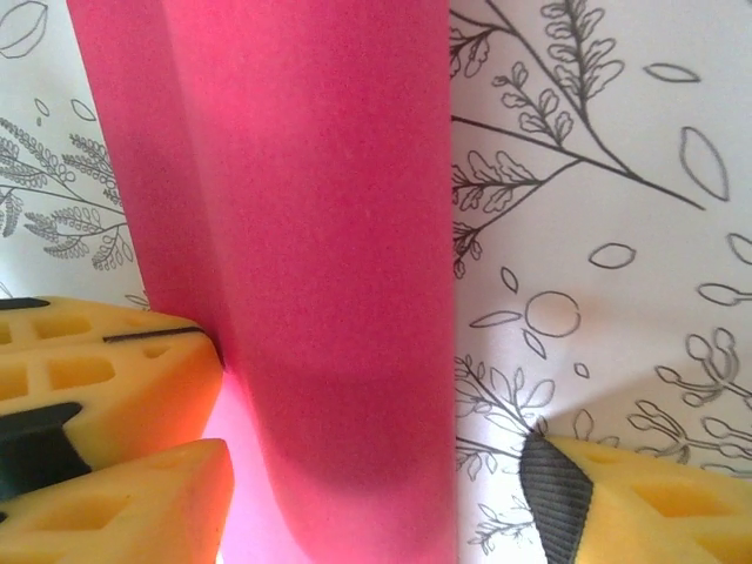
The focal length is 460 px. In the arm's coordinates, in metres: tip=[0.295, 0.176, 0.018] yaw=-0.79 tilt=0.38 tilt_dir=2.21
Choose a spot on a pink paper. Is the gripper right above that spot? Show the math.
Pink paper: at (294, 118)
Spot straight below the gripper: (385, 456)
Gap right in the image ~ -0.007 m
Gap up in the image ~ 0.065 m
Image right, in the arm's axes = (cos(yaw), sin(yaw)) = (cos(-0.79), sin(-0.79)) = (0.704, -0.710)
Image up, in the arm's axes = (-sin(yaw), cos(yaw)) = (0.710, 0.704)
Move = gap right * image right + gap up * image up = -0.007 * (0.704, -0.710) + 0.065 * (0.710, 0.704) = (0.041, 0.051) m
New position = tip + move = (0.295, 0.176) + (0.041, 0.051) = (0.336, 0.227) m
Length of the move = sqrt(0.041**2 + 0.051**2) = 0.065 m
Lined up (within 0.02 m)? 0.065 >= 0.02, so no
